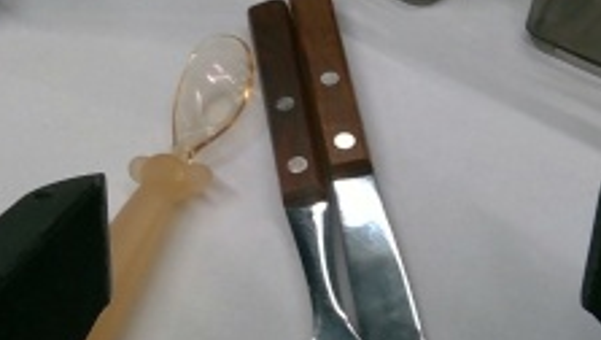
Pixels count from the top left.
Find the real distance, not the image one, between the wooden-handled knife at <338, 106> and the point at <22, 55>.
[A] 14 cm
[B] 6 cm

A

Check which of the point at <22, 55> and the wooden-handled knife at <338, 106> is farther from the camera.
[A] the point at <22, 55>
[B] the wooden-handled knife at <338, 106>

A

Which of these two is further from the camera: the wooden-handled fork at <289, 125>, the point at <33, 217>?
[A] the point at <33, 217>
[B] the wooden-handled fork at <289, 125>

B

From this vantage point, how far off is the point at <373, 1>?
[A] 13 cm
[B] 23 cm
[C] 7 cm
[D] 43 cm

B

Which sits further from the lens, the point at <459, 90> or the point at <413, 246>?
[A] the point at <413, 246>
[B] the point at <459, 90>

B

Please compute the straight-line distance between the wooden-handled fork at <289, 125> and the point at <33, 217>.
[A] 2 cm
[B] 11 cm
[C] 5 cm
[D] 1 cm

B

